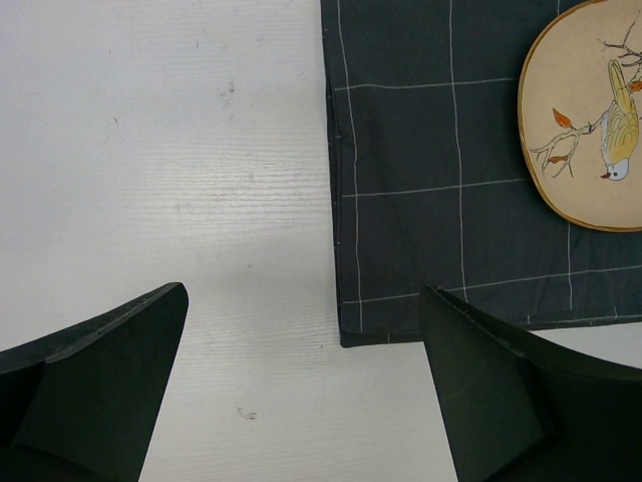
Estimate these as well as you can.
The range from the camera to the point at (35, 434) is 0.071 m.
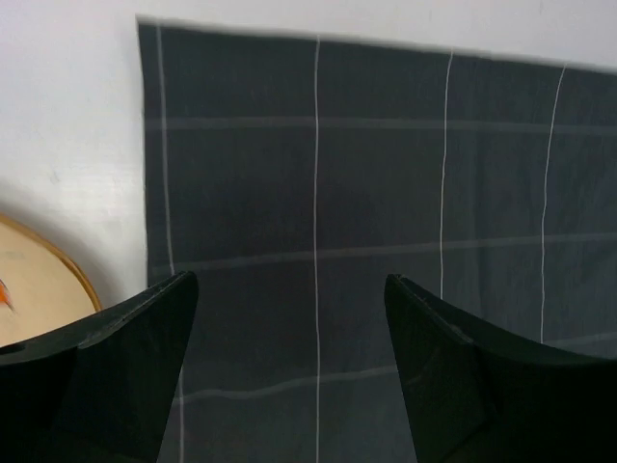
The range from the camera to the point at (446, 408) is 0.084 m.
